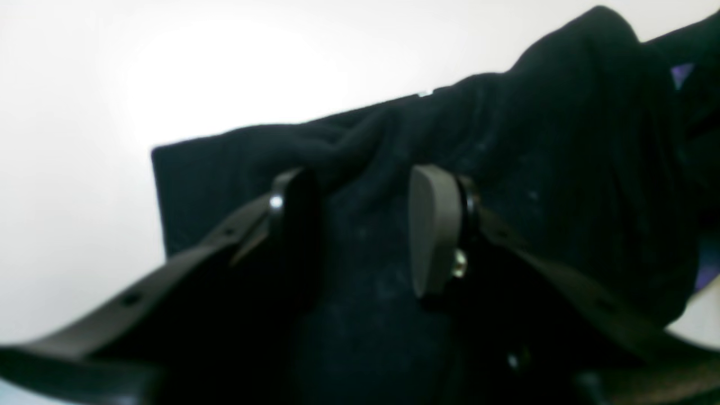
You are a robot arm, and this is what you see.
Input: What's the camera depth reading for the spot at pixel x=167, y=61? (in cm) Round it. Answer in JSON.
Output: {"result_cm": 16}
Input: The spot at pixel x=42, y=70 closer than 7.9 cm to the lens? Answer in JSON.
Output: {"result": false}
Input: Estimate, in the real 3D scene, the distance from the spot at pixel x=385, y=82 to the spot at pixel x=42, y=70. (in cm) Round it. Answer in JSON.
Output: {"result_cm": 17}
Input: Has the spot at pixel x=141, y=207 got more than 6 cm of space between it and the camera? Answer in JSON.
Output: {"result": true}
